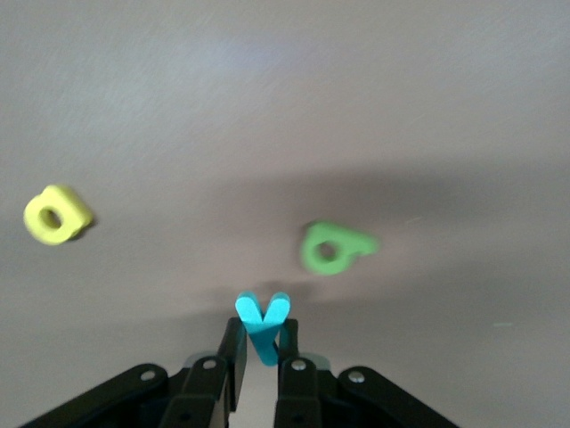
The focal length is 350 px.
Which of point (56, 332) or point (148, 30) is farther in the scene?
point (56, 332)

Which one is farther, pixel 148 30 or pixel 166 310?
pixel 166 310

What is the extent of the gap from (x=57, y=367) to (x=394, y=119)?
0.224m

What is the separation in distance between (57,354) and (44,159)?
0.108 m

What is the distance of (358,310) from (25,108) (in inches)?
7.58

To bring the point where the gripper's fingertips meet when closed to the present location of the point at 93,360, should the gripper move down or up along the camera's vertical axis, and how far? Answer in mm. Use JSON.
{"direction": "down", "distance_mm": 21}

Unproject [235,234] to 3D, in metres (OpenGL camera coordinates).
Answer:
(-0.026, -0.010, -0.174)

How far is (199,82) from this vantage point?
0.523 ft

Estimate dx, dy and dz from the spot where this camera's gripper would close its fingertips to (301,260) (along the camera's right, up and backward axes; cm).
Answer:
(1.8, 3.7, -1.3)

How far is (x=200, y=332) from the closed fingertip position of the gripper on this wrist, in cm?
4.2

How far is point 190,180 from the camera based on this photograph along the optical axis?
16.9 centimetres

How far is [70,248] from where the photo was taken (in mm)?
177

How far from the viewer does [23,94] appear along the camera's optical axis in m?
0.161

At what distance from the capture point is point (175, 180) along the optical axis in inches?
6.65

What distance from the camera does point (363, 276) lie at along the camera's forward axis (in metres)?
0.178

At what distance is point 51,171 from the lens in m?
0.169

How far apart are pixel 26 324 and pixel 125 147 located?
0.114 metres

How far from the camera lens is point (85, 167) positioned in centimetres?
16.8

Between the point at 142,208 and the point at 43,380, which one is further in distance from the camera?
the point at 43,380

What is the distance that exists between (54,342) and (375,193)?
19.1cm

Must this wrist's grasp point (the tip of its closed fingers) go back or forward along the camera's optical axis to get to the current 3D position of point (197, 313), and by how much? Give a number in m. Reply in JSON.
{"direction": "forward", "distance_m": 0.020}

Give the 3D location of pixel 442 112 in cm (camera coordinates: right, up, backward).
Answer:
(7.3, 4.8, -16.1)

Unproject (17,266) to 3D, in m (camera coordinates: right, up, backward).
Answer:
(-0.142, -0.027, -0.179)

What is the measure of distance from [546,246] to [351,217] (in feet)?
0.332

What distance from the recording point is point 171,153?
0.166 metres
